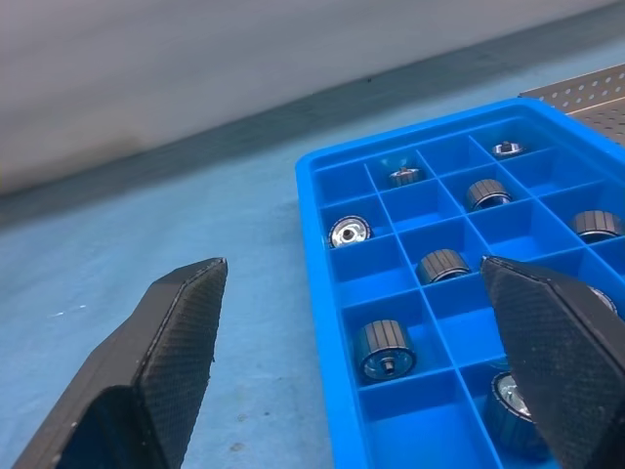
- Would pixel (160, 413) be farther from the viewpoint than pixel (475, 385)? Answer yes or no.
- no
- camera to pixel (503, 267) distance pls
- The distance between the lens and pixel (503, 267) is 92 mm.
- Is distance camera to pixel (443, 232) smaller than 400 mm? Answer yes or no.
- yes
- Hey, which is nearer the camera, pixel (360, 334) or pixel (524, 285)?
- Between pixel (360, 334) and pixel (524, 285), the one closer to the camera is pixel (524, 285).
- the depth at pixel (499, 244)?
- Measured from the camera, pixel (499, 244) is 287 mm away.
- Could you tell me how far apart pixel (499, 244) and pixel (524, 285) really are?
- The estimated distance from pixel (524, 285) to pixel (499, 244) is 225 mm.
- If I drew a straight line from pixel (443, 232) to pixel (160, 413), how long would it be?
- The direct distance between pixel (443, 232) and pixel (160, 413) works out to 256 mm.
